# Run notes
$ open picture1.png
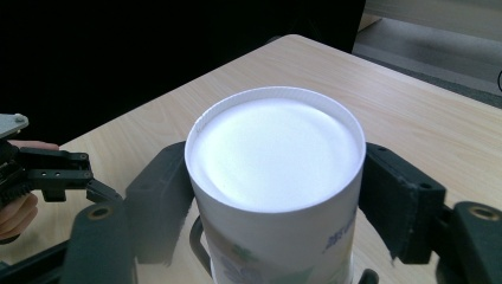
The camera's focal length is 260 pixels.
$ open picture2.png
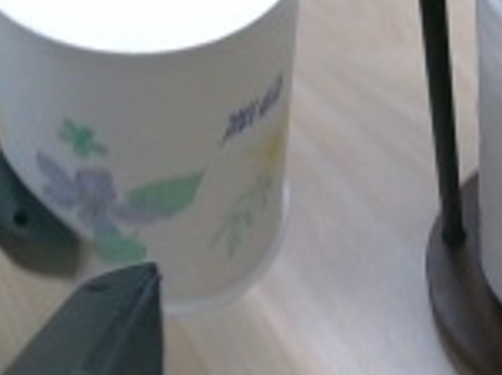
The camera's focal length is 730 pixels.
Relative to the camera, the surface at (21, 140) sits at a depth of 133 mm.
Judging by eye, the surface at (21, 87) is 118 mm from the camera.
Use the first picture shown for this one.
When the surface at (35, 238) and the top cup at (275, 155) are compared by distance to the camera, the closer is the top cup at (275, 155).
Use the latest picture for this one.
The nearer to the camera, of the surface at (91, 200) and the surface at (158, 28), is the surface at (158, 28).
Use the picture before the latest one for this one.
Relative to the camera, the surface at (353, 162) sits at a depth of 75 mm.
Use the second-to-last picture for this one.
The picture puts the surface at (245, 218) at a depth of 66 mm.
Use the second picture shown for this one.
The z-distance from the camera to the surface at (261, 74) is 119 mm.
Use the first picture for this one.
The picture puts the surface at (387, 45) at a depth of 1761 mm.
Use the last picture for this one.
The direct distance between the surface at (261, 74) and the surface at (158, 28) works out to 20 mm.
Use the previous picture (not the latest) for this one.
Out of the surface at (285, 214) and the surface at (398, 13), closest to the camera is the surface at (285, 214).
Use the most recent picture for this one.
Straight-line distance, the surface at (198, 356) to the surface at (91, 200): 122 mm.
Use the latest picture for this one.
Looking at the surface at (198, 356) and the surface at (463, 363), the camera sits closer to the surface at (463, 363).
